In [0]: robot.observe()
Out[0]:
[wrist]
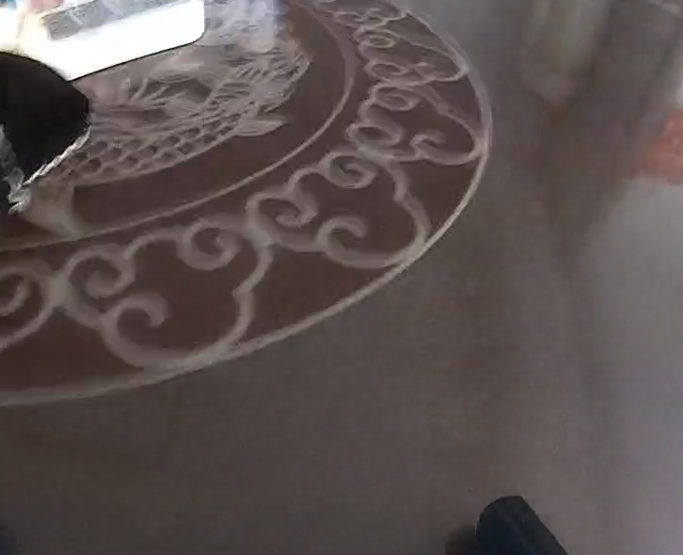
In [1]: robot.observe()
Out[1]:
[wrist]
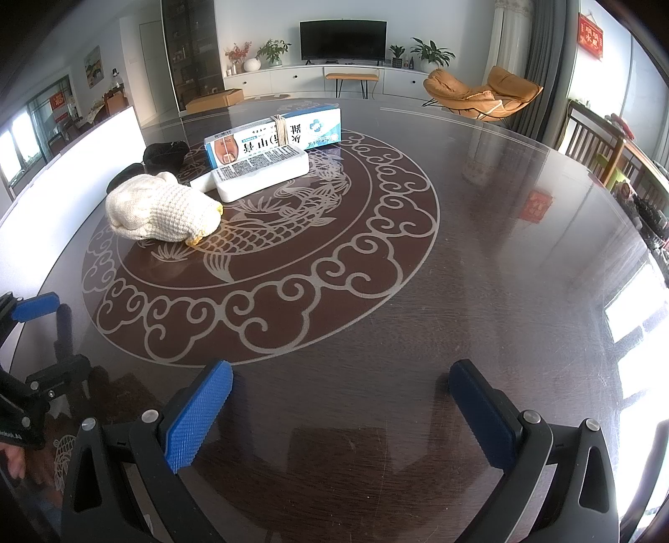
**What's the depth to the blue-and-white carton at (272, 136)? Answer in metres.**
0.227 meters.

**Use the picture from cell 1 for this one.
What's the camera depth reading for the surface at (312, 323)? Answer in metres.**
0.137 meters.

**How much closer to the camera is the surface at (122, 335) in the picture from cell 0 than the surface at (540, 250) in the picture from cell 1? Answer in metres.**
0.037 meters.

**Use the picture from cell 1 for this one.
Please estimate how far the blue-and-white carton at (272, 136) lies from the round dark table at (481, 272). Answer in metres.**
0.233 meters.

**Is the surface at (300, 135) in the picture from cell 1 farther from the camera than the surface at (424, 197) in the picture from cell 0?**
Yes.

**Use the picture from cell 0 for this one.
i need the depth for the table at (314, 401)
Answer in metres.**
0.133 meters.

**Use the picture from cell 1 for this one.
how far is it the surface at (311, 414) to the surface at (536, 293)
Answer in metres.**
0.170 meters.

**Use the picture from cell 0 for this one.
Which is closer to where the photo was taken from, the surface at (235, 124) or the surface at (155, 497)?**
The surface at (155, 497).

